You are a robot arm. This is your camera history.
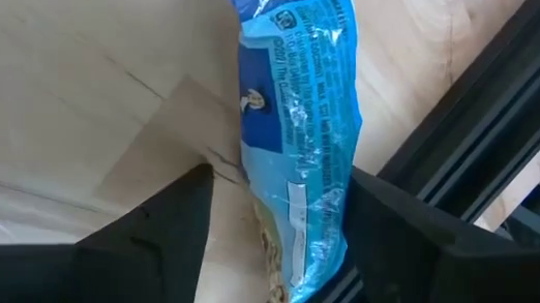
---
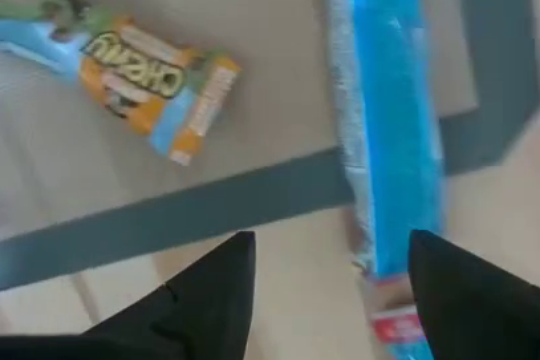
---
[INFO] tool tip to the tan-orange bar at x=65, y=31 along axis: 62 millimetres.
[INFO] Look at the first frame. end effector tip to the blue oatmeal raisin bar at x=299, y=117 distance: 36 millimetres.
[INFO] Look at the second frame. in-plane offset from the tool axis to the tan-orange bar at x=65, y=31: Left 90 millimetres; up 49 millimetres.
